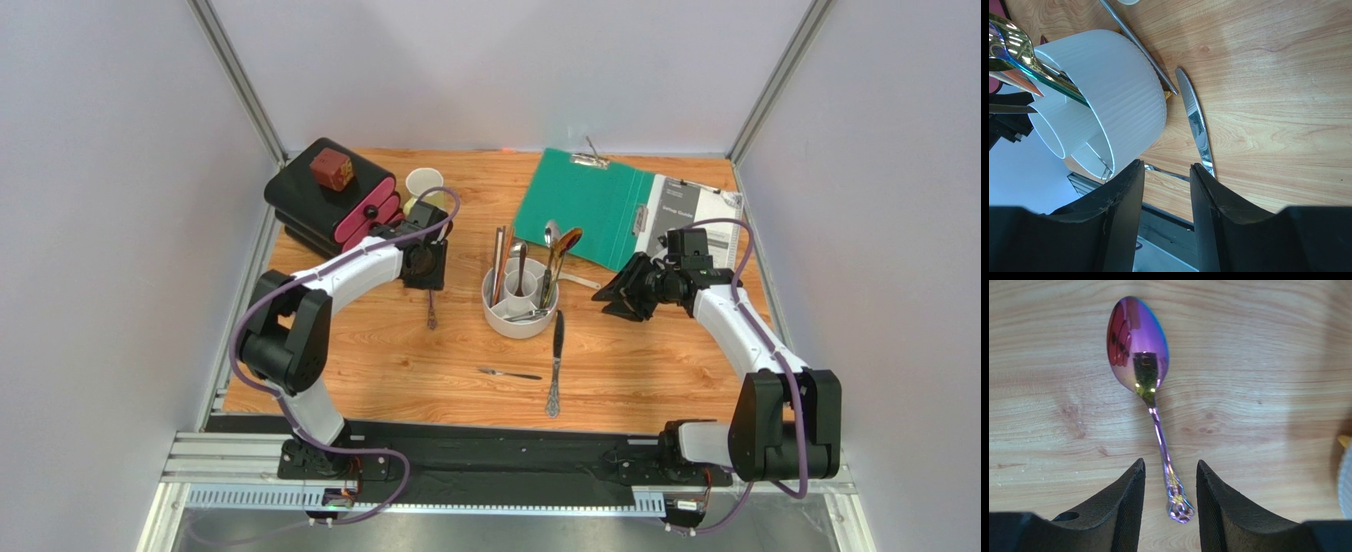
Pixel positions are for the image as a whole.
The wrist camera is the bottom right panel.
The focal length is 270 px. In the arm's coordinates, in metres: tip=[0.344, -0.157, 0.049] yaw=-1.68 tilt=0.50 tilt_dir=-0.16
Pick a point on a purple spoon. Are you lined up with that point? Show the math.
Purple spoon: at (1143, 373)
Where the gripper would land: (1169, 437)
Offset right in the picture: about -0.015 m
Offset up in the picture: about 0.047 m
Picture right, in the arm's axes = (cos(yaw), sin(yaw)) = (cos(-1.68), sin(-1.68)) = (-0.109, -0.994)
Picture up, in the arm's axes = (-sin(yaw), cos(yaw)) = (0.994, -0.109)
Move = offset right * picture right + offset up * picture up = -0.015 * (-0.109, -0.994) + 0.047 * (0.994, -0.109) = (0.048, 0.010) m
Goal = tip + move = (0.344, -0.157) + (0.048, 0.010) = (0.392, -0.147) m
Length of the move = sqrt(0.048^2 + 0.010^2) = 0.049 m
Lined up (within 0.02 m)? 0.049 >= 0.02, so no
